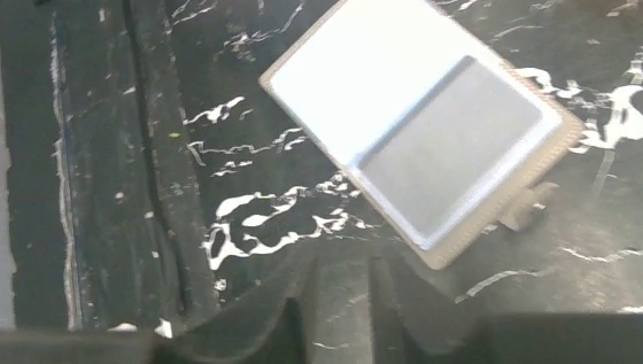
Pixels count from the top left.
Which is at a greater distance from the camera, the point at [597, 200] or the point at [317, 348]? Tell me briefly.

The point at [317, 348] sits farther back.

Measure the point at [292, 2] to the point at [597, 200], straight line. Tell me briefly.

The distance is about 21.8 cm.

depth from camera for the point at [458, 29]
Tell me briefly.

The depth is 27.5 cm.

So how far is the point at [566, 266] from the point at [317, 348]? Tell me briefly.

About 13.3 cm, straight-line.

